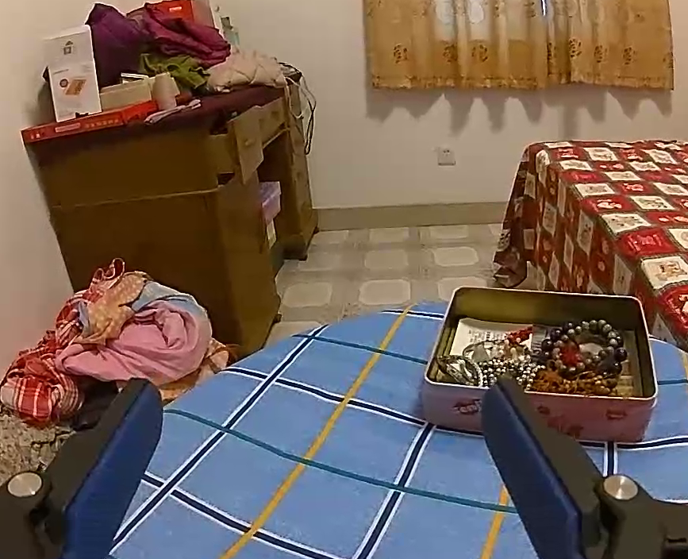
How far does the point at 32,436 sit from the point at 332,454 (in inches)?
37.21

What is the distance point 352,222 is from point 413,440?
2.066m

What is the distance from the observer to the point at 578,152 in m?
1.190

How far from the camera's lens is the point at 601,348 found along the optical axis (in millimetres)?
405

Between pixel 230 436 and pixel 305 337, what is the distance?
0.509 ft

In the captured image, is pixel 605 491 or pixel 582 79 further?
pixel 582 79

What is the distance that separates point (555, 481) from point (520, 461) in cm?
1.3

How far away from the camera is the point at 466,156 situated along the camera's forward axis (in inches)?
86.84

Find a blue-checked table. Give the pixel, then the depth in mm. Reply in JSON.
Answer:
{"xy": [315, 541], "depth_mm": 300}

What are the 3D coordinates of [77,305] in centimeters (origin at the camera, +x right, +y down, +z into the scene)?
(-72.9, 7.8, 119.9)

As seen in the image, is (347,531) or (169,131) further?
(169,131)

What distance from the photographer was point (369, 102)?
7.000 ft

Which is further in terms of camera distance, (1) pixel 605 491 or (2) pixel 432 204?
(2) pixel 432 204

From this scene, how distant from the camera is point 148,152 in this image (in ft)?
3.754

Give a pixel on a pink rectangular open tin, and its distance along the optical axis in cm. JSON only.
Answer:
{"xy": [609, 419], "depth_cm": 33.2}

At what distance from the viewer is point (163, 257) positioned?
1.281 metres

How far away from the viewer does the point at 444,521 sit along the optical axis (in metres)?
0.306

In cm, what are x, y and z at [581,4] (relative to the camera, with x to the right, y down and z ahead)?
(106.4, -118.6, 171.4)

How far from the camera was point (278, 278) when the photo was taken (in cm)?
200.6
